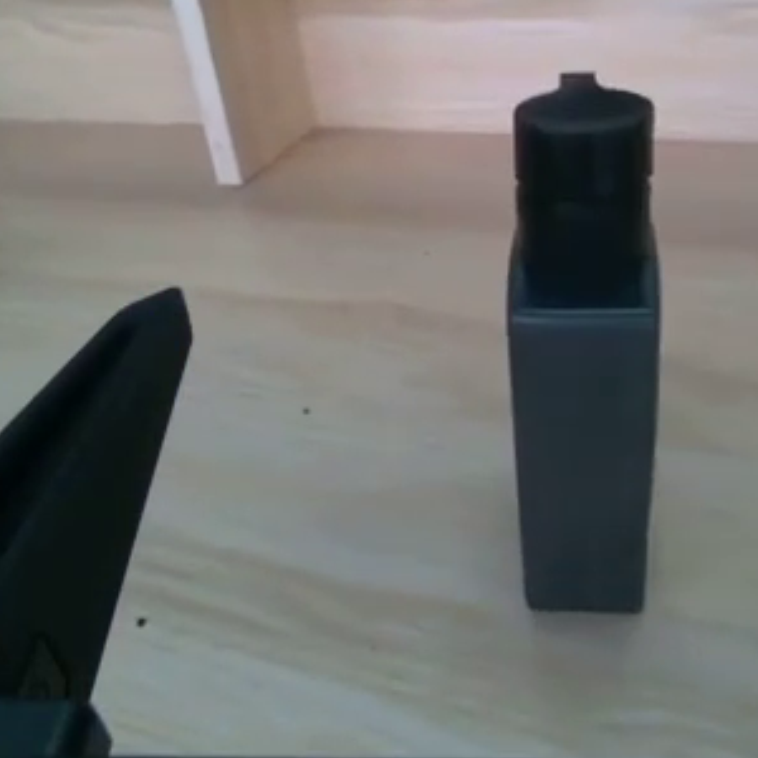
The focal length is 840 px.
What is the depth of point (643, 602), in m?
0.23
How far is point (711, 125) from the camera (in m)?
0.49
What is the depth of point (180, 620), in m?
0.25
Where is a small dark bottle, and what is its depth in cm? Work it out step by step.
Pixel: (584, 269)
Endpoints: (511, 343), (658, 343)
Apparent span = 658 − 511 = 147 px
Physical span ≈ 3.1 cm
Depth = focal length × physical span ÷ apparent span = 840 × 3.1 ÷ 147 = 17.7 cm
